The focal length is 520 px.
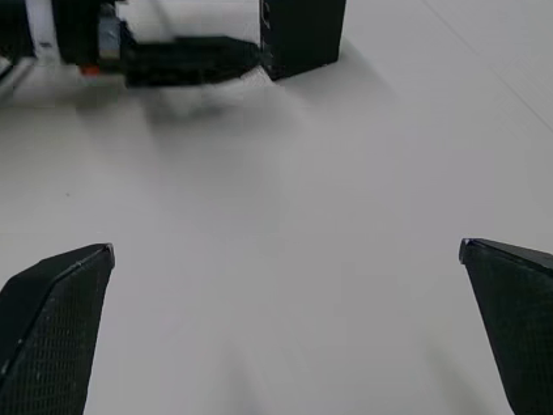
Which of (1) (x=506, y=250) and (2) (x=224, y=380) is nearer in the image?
(1) (x=506, y=250)

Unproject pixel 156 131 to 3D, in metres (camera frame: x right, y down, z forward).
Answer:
(-0.065, -0.041, 0.274)

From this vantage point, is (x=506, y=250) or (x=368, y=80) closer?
(x=506, y=250)

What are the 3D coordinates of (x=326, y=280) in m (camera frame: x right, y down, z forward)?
(0.020, 0.031, 0.218)

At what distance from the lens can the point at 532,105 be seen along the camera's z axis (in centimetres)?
28.5

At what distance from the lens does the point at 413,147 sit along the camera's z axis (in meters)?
0.268

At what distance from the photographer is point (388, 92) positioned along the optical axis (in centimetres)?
29.2

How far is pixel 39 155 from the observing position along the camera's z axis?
0.262m

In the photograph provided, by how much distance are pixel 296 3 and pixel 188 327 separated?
0.170 meters

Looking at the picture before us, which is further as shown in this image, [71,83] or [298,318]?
[71,83]

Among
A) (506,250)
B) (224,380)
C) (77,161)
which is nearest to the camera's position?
(506,250)

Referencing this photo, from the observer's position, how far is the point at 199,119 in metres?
0.279

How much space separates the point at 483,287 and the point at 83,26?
21.5 cm

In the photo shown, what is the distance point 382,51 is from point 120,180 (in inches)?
6.76

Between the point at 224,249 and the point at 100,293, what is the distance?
0.441 ft

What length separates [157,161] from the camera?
0.261 m

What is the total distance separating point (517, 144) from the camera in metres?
0.268

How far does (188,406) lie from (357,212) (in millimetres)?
113

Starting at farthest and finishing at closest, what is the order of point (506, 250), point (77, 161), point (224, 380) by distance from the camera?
1. point (77, 161)
2. point (224, 380)
3. point (506, 250)

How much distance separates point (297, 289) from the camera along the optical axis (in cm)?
21.6

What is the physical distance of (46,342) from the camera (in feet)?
0.221

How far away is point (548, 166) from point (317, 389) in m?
0.160

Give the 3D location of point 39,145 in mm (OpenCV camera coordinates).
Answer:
(-126, -33, 266)
